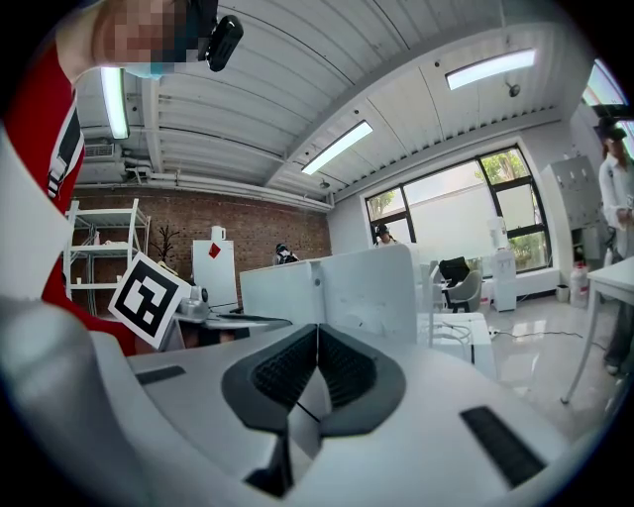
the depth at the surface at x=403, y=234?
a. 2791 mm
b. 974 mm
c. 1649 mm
a.
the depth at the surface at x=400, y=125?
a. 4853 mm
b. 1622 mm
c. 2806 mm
b.
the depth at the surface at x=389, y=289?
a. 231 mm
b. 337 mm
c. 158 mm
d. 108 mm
d.
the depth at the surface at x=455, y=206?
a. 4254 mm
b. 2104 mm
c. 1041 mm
b.
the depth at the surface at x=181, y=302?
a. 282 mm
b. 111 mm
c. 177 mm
b.
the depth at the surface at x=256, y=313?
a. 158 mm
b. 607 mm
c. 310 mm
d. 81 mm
c.
